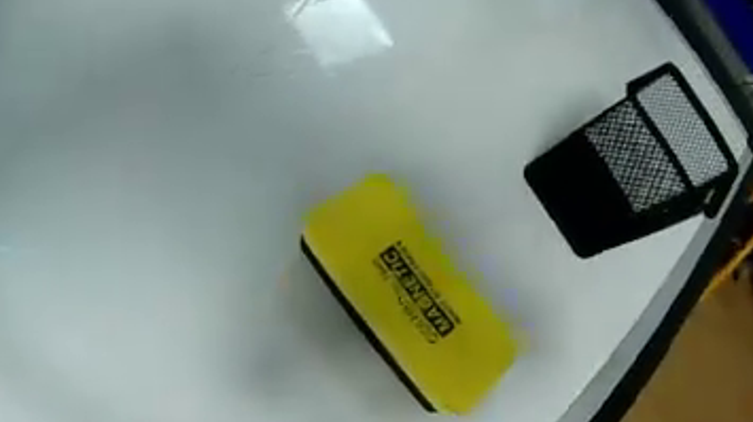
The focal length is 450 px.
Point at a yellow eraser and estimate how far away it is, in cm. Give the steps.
Pixel: (416, 306)
Opposite edges: (335, 195), (485, 395)
Apparent span = sqrt((485 - 335)^2 + (395 - 195)^2) = 250 px
Real span ≈ 11.1 cm
Depth = focal length * real span / apparent span = 450 * 11.1 / 250 = 20.0 cm
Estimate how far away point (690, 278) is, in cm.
33.3
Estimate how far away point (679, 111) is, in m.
0.23
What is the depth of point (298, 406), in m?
0.18
